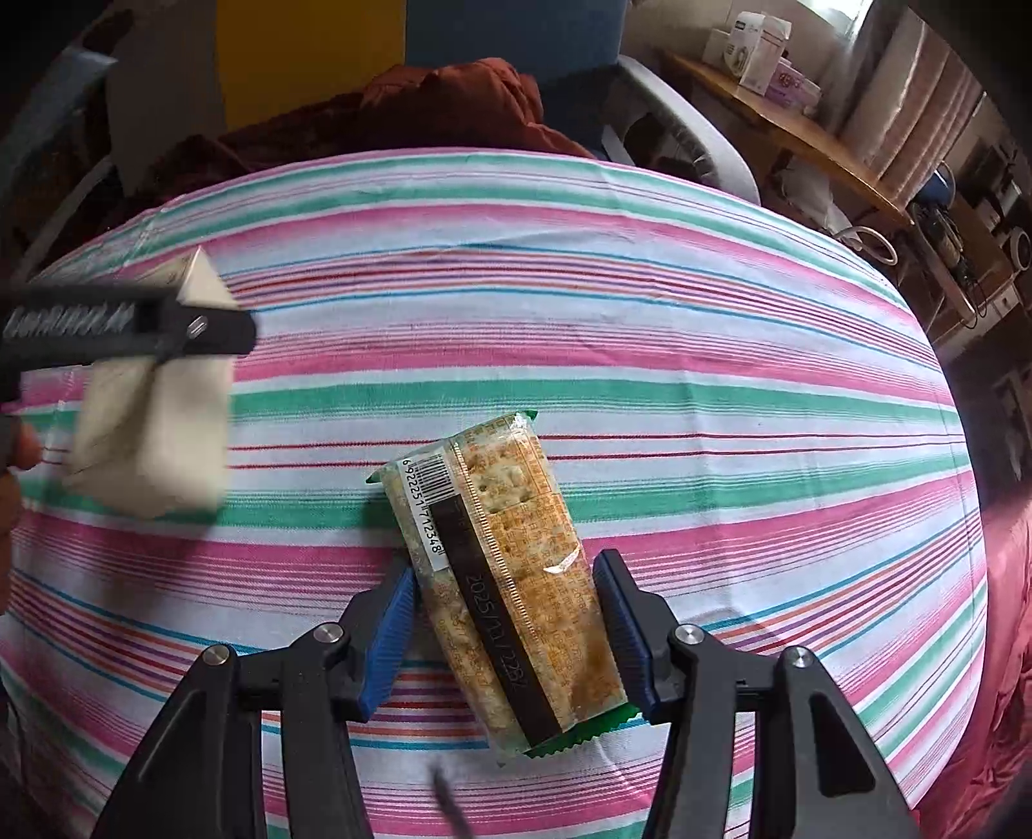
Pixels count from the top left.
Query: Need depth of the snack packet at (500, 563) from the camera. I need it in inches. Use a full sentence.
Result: The camera sees the snack packet at (500, 563) at a depth of 4.1 inches.
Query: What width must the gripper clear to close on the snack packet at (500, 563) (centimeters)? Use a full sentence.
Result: The width of the snack packet at (500, 563) is 4.7 centimeters.
